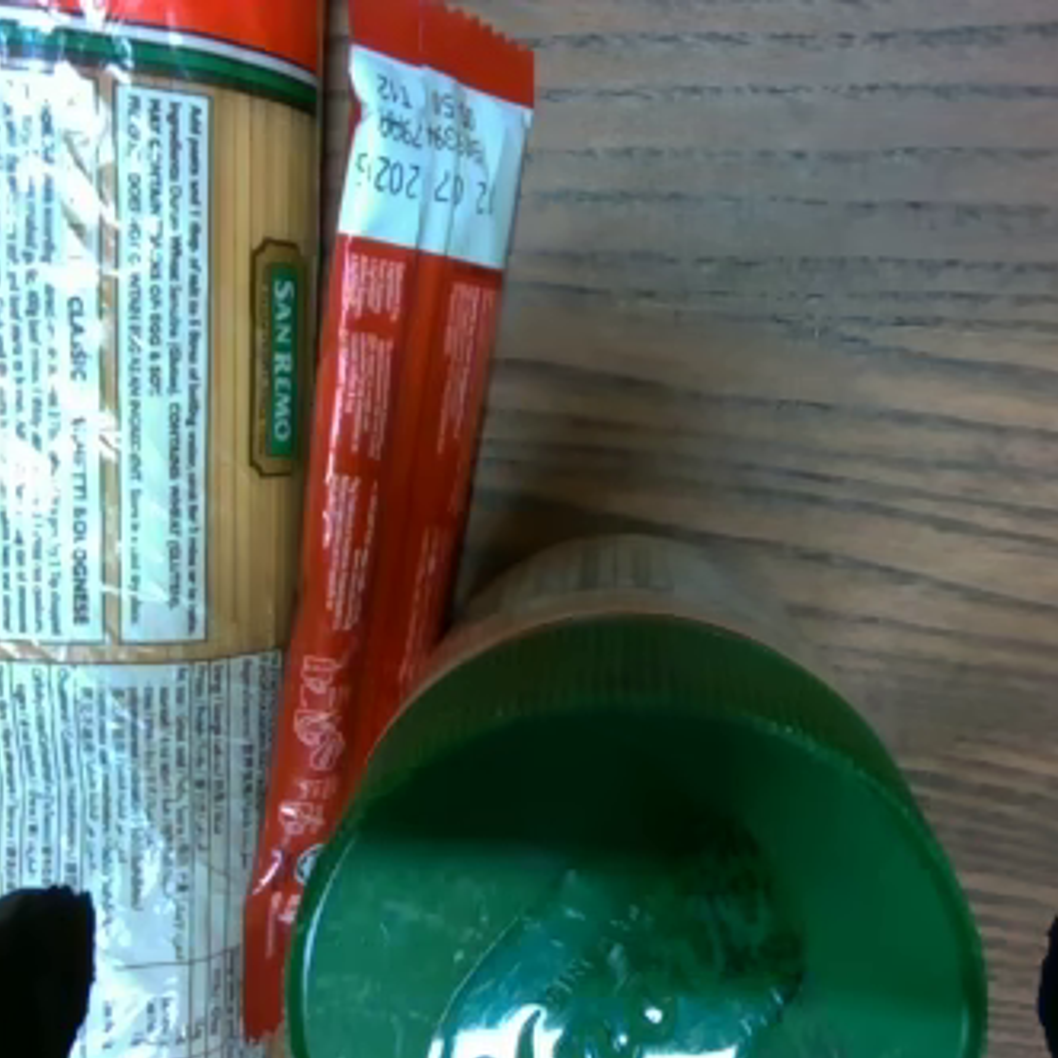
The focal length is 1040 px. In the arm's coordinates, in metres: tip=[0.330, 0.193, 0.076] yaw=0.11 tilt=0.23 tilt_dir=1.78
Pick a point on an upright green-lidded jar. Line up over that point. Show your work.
Upright green-lidded jar: pixel (637, 864)
Going straight down, the gripper lands at: (560, 951)
Gap right in the image: about 0.007 m
Gap up in the image: about 0.008 m
Image right, in the arm's axes = (cos(yaw), sin(yaw)) = (cos(0.11), sin(0.11)) = (0.994, 0.110)
Image up, in the arm's axes = (-sin(yaw), cos(yaw)) = (-0.110, 0.994)
Move = gap right * image right + gap up * image up = 0.007 * (0.994, 0.110) + 0.008 * (-0.110, 0.994) = (0.006, 0.009) m
Target = tip + move = (0.330, 0.193) + (0.006, 0.009) = (0.336, 0.202) m
Distance to move = sqrt(0.006^2 + 0.009^2) = 0.011 m
Lined up to begin with (within 0.02 m)? 0.011 < 0.02, so yes
